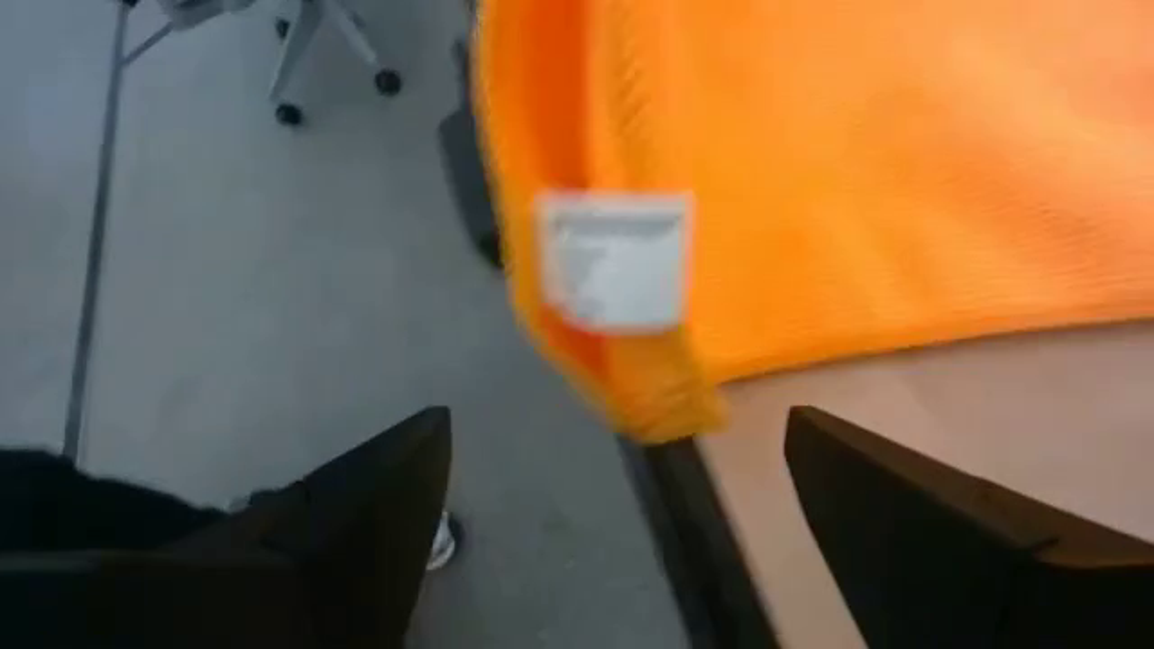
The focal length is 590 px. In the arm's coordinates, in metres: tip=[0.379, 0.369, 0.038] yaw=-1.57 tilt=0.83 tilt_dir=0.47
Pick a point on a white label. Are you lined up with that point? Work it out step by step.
White label: pixel (613, 262)
Spot straight below the gripper: (697, 459)
Error right in the image ≈ 0.007 m (measured in the arm's xy plane; from this camera angle, the point appears left of the landing spot)
Error up in the image ≈ 0.022 m
Image right, in the arm's axes = (cos(yaw), sin(yaw)) = (cos(-1.57), sin(-1.57)) = (0.001, -1.000)
Image up, in the arm's axes = (-sin(yaw), cos(yaw)) = (1.000, 0.001)
Move = error right × image right + error up × image up = 0.007 × (0.001, -1.000) + 0.022 × (1.000, 0.001) = (0.022, -0.007) m
Target = tip + move = (0.379, 0.369) + (0.022, -0.007) = (0.401, 0.362) m
Distance to move = √(0.022² + (-0.007)²) = 0.023 m
Lined up (within 0.02 m)? 0.023 ≥ 0.02, so no
